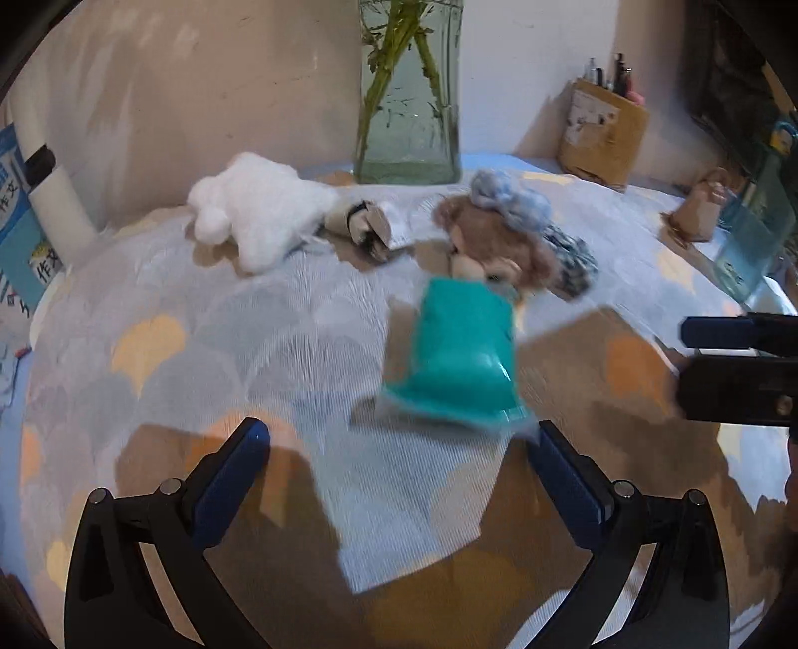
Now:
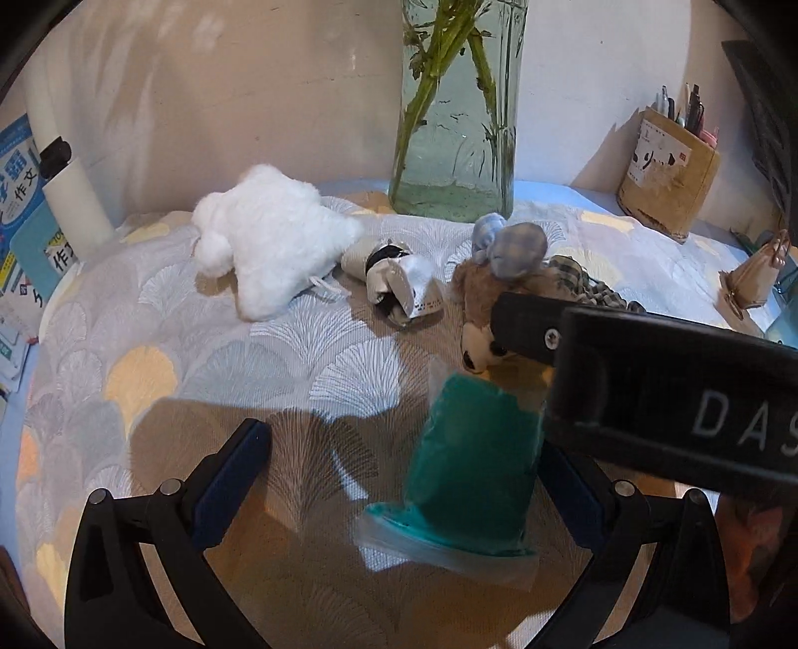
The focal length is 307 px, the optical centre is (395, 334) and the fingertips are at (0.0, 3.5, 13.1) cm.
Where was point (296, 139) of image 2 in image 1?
[266, 133]
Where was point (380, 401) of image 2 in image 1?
[374, 320]
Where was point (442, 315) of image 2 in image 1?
[414, 251]
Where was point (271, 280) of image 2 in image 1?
[269, 237]
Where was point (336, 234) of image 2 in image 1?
[319, 199]
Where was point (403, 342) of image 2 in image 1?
[384, 275]
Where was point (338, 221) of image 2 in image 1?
[319, 190]
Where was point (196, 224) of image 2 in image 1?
[191, 205]
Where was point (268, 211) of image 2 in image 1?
[261, 183]
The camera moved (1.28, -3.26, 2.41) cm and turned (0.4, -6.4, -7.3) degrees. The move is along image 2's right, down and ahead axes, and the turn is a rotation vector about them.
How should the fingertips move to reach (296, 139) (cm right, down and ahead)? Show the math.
Same point in image 1: (266, 133)
Lens distortion: too large to triangulate
Estimated depth ≈ 20.6 cm
Right of the camera ≈ -8.2 cm
Down from the camera ≈ -16.0 cm
From the fingertips = (right, down, depth) - fingertips = (-8.2, -16.0, 20.6) - (0.0, 3.5, 13.1) = (-8.2, -19.5, 7.5) cm
Between the fingers? no
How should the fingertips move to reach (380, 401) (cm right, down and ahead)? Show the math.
Same point in image 1: (374, 320)
Lens distortion: small
Corrected for the turn = (374, 320) rotated by (-0.4, 6.4, 7.3) degrees = (410, 322)
Disparity in y = 322 - 401 = -79 px
Pixels from centre = 322 - 334 = -12 px
Depth = (focal length * move down - pixels from centre * move ahead) / disparity = (307 * (-3.26) - (-12) * 2.41) / (-79) = (-1000.82 - (-28.92)) / (-79) = -971.9 / (-79) = 12.3 cm
Right of the camera = (x - centre x) * depth / focal length = (380 - 395) * 12.3 / 307 = -0.6 cm
Down from the camera = (y - centre y) * depth / focal length = (401 - 334) * 12.3 / 307 = 2.7 cm
From the fingertips = (right, down, depth) - fingertips = (-0.6, 2.7, 12.3) - (0.0, 3.5, 13.1) = (-0.6, -0.8, -0.8) cm
Between the fingers? yes
